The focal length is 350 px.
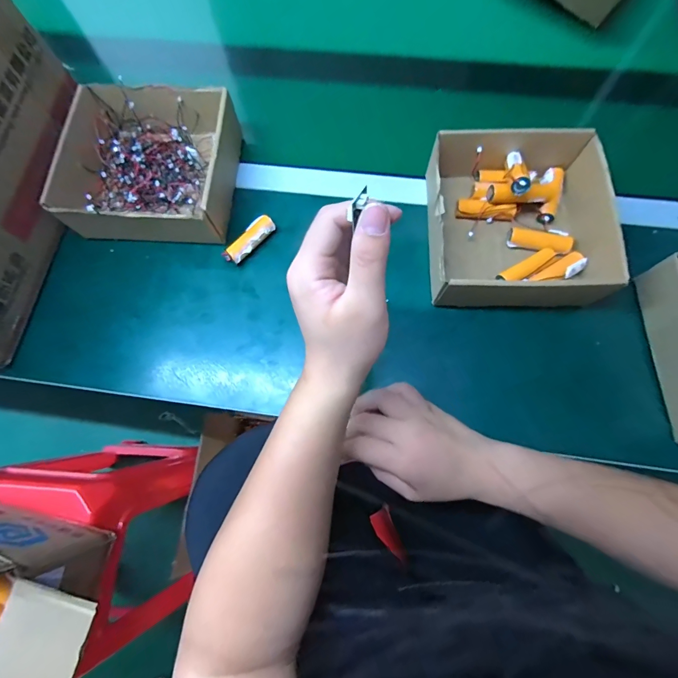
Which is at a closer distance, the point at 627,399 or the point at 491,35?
the point at 627,399

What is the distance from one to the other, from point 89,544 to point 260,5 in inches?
38.41

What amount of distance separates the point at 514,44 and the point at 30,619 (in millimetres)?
1076

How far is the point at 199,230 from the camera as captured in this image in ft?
1.377

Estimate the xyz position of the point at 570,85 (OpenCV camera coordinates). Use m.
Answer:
(0.368, -0.402, 0.554)

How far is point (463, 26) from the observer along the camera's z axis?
641 mm

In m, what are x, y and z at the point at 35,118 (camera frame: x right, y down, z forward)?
(-0.356, -0.258, 0.409)

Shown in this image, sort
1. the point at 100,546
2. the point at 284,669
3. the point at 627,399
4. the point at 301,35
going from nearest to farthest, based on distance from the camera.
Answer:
the point at 284,669 → the point at 627,399 → the point at 100,546 → the point at 301,35

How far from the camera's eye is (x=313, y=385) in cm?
26.1

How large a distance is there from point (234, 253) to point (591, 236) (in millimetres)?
428

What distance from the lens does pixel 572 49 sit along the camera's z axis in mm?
595

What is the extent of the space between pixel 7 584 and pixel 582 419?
693 millimetres

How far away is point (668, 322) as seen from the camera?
365mm

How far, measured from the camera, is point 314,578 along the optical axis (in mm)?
290

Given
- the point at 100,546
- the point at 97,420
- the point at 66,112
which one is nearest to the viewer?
the point at 66,112

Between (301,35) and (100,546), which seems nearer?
(100,546)

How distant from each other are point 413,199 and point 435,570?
17.88 inches

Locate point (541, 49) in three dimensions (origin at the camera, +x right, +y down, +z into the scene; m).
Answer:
(0.359, -0.513, 0.619)

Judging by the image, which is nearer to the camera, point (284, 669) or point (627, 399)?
point (284, 669)

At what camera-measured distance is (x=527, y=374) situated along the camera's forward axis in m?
0.422

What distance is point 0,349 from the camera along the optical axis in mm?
414

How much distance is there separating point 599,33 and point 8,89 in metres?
0.854

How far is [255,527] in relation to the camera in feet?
0.882
